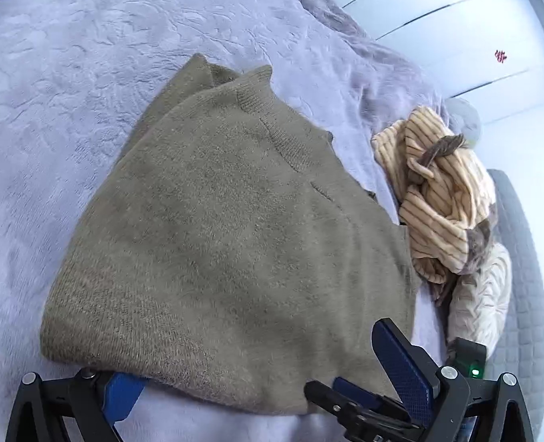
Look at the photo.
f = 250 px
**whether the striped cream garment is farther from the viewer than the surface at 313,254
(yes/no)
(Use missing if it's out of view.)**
Yes

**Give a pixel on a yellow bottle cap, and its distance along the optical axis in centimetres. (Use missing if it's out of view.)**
missing

